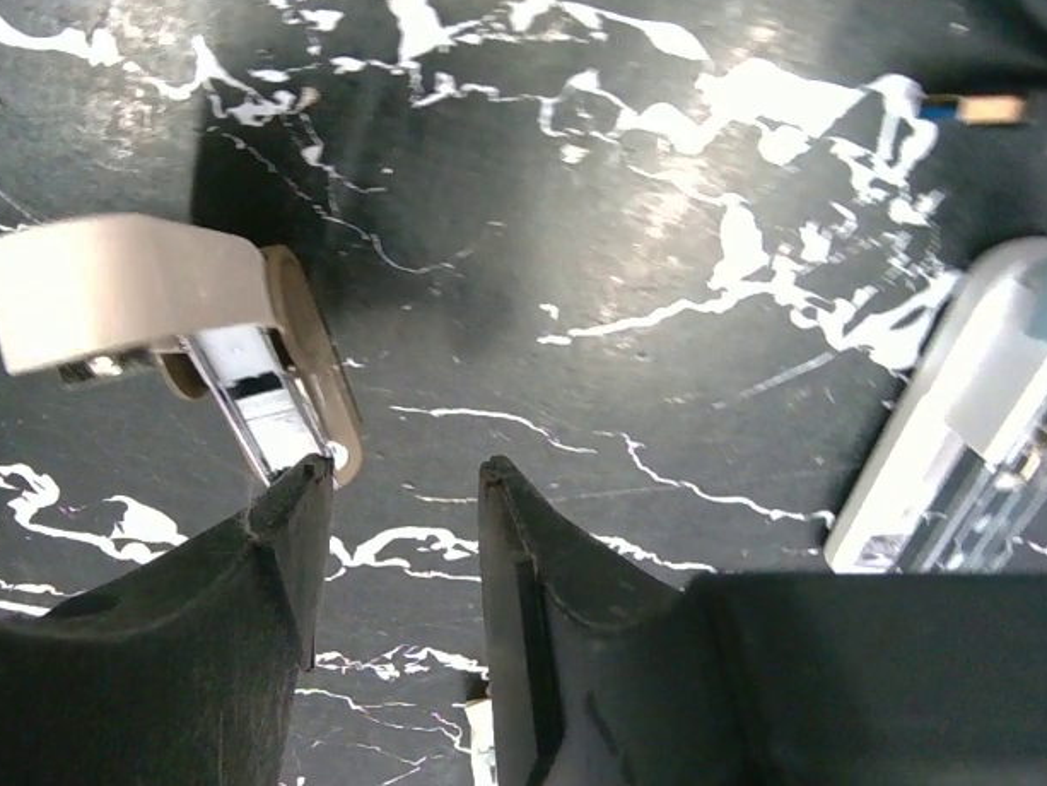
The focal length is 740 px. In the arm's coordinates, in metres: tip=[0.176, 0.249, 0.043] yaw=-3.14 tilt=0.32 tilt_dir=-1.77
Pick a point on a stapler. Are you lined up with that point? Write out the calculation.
Stapler: at (123, 291)
Going straight down, the gripper lands at: (396, 386)
Error right in the picture ~ -0.032 m
Error up in the picture ~ 0.058 m
Picture right, in the arm's axes = (cos(yaw), sin(yaw)) = (cos(-3.14), sin(-3.14)) = (-1.000, -0.002)
Picture up, in the arm's axes = (-sin(yaw), cos(yaw)) = (0.002, -1.000)
Move = error right * picture right + error up * picture up = -0.032 * (-1.000, -0.002) + 0.058 * (0.002, -1.000) = (0.032, -0.058) m
Target = tip + move = (0.176, 0.249) + (0.032, -0.058) = (0.208, 0.191) m
Length of the move = sqrt(0.032**2 + (-0.058)**2) = 0.066 m
Lined up (within 0.02 m)? 0.066 >= 0.02, so no
